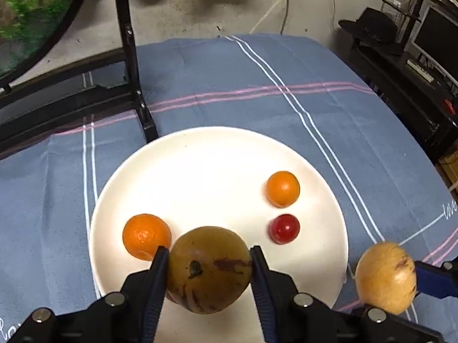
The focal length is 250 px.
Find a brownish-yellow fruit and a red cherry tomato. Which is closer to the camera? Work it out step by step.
Brownish-yellow fruit: at (208, 269), depth ≈ 10.0 cm
Red cherry tomato: at (284, 228), depth ≈ 23.4 cm
Comparison: 10.0 < 23.4
Closer to the camera: brownish-yellow fruit
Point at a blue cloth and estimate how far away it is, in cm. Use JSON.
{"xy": [249, 91], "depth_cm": 36.8}
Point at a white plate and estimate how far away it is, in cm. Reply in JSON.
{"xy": [208, 148], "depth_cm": 29.5}
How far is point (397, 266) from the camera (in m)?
0.09
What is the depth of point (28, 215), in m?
0.25
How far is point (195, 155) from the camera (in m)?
0.29
